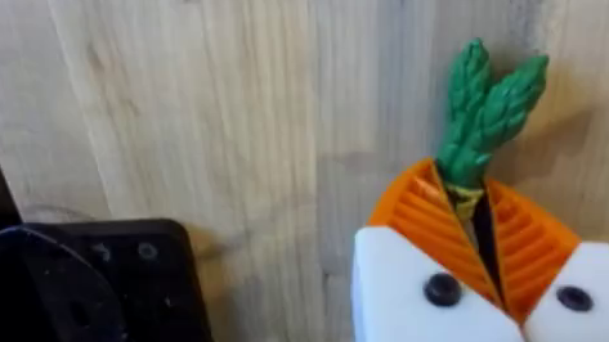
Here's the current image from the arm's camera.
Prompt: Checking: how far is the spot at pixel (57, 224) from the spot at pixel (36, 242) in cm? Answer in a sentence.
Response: In the real scene, the spot at pixel (57, 224) and the spot at pixel (36, 242) are separated by 1.0 cm, point to point.

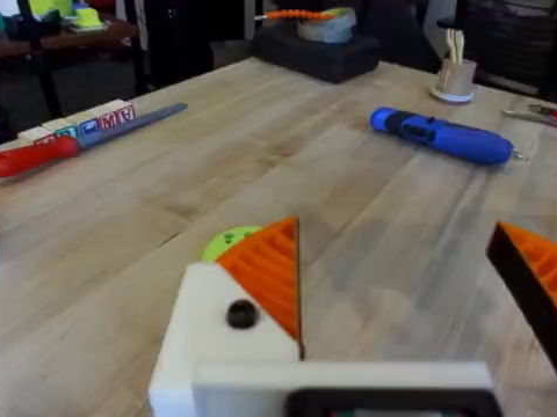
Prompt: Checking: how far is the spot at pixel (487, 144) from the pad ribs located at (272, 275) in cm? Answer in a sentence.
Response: In the real scene, the spot at pixel (487, 144) and the pad ribs located at (272, 275) are separated by 50.8 cm, point to point.

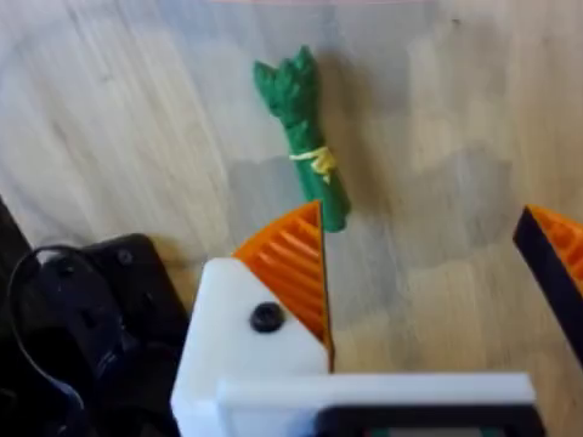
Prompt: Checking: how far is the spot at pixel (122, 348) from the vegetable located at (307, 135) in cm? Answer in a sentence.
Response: In the real scene, the spot at pixel (122, 348) and the vegetable located at (307, 135) are separated by 17.7 cm, point to point.

